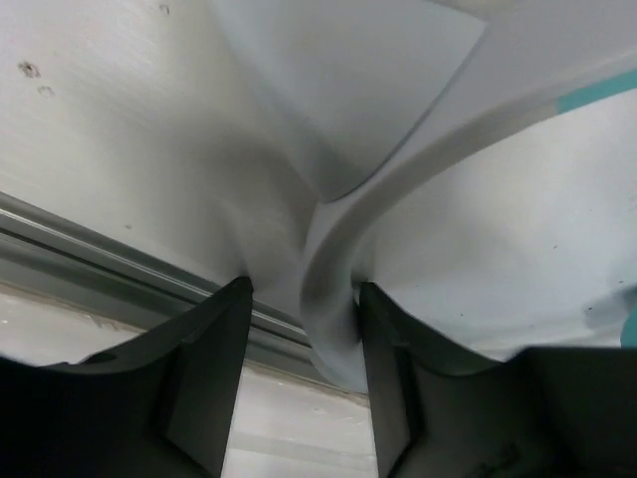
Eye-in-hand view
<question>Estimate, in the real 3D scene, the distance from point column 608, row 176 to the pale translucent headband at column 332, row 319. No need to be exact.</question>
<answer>~10 centimetres</answer>
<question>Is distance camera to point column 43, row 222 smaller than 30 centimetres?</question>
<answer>yes</answer>
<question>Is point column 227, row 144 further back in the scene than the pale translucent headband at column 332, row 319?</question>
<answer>no</answer>
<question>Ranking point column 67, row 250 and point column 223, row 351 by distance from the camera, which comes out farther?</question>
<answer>point column 67, row 250</answer>
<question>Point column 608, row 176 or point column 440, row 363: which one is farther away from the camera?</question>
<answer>point column 608, row 176</answer>
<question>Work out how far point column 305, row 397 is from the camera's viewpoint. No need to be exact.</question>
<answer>~22 centimetres</answer>
